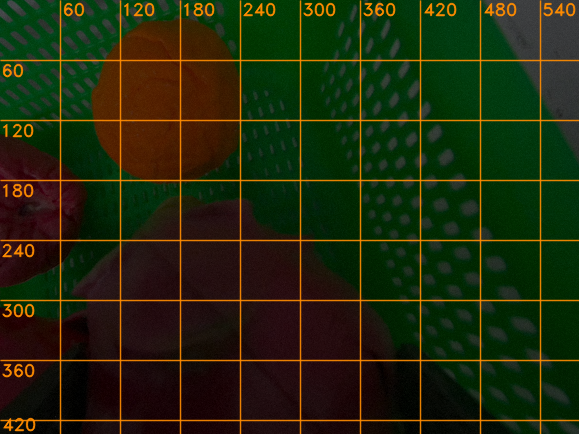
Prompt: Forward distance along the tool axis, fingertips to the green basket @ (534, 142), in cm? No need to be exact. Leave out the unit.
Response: 1

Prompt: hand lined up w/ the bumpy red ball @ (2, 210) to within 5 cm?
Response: no

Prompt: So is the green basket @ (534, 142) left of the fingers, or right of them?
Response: right

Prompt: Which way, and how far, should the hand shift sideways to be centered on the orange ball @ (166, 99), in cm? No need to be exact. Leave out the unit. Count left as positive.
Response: +3

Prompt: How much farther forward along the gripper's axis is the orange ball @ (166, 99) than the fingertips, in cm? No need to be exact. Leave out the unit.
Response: 7

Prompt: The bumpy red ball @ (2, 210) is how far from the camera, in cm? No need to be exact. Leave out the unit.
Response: 15

